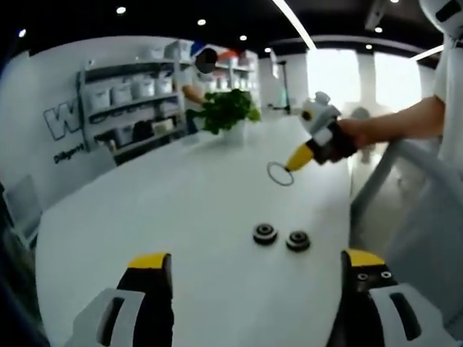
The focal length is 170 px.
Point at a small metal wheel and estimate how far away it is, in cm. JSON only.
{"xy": [265, 234], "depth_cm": 29.7}
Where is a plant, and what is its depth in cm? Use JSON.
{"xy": [225, 109], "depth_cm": 84.7}
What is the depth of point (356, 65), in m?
3.56
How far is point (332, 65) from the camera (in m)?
3.91
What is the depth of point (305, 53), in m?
4.13
